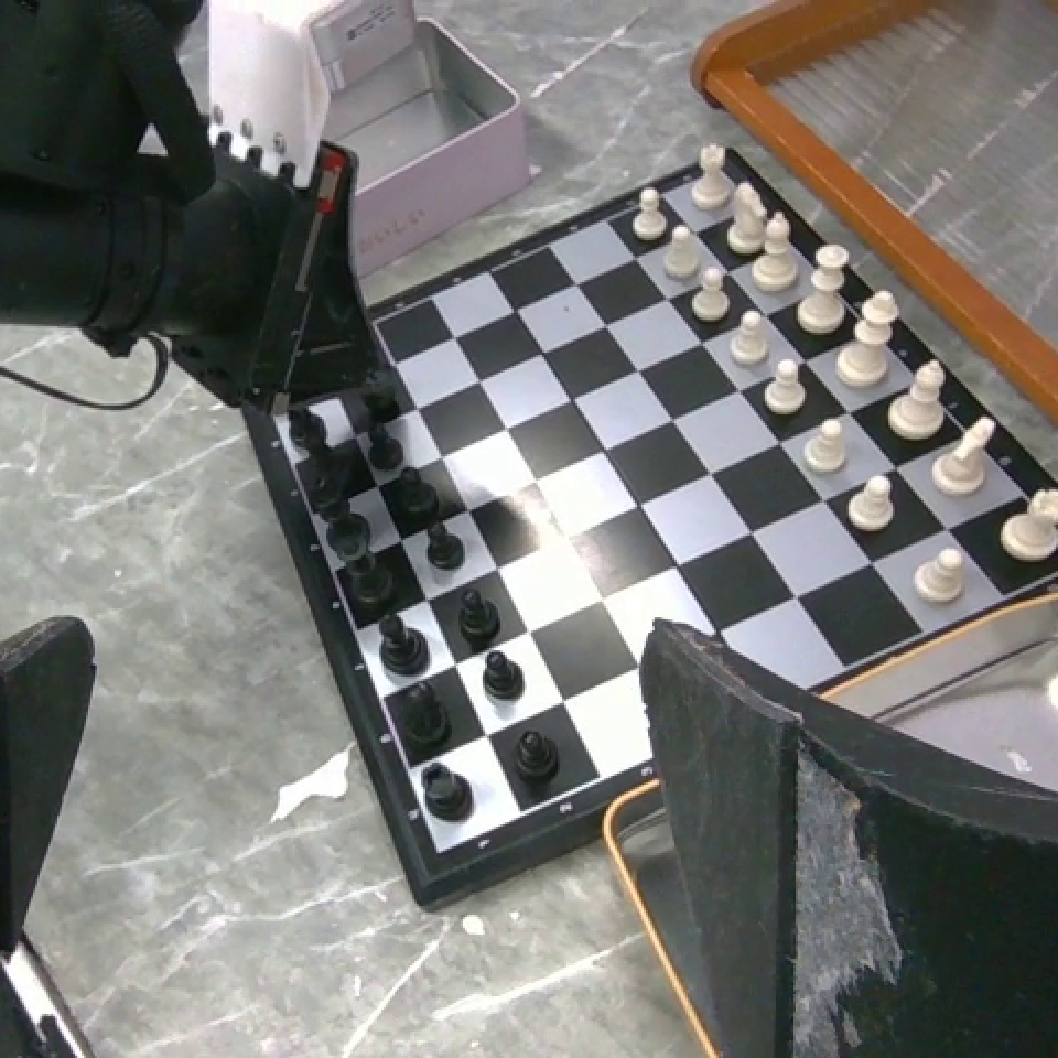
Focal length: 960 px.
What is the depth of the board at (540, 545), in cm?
40.0
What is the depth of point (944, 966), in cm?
6.7
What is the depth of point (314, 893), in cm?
36.2
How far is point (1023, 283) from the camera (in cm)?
42.5
